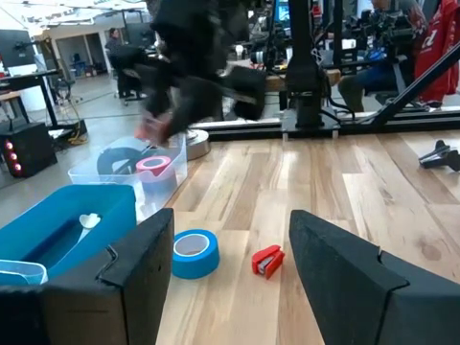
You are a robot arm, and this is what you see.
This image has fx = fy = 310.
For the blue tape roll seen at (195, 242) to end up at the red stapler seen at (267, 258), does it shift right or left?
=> right
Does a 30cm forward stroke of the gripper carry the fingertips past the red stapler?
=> yes
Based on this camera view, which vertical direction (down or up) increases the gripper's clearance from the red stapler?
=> up
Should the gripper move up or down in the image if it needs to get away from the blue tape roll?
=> up
